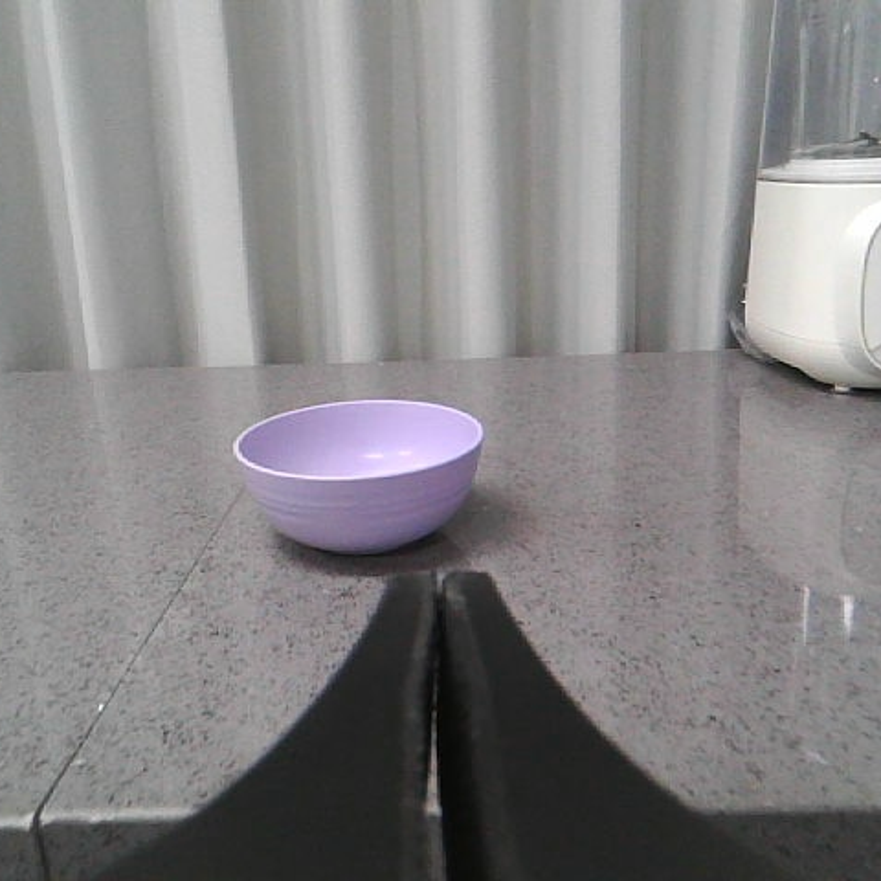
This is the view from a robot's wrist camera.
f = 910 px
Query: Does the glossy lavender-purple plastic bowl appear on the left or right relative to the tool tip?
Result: Left
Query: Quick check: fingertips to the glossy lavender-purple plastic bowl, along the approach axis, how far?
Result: 11 inches
